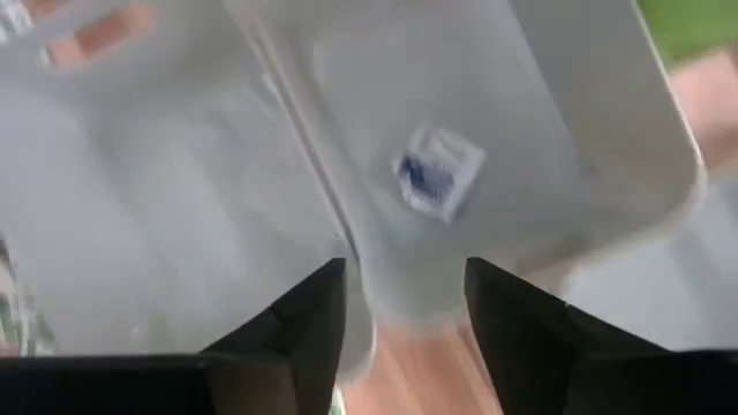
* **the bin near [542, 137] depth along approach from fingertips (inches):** 5
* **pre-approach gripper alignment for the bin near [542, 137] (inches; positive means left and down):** -3, -1
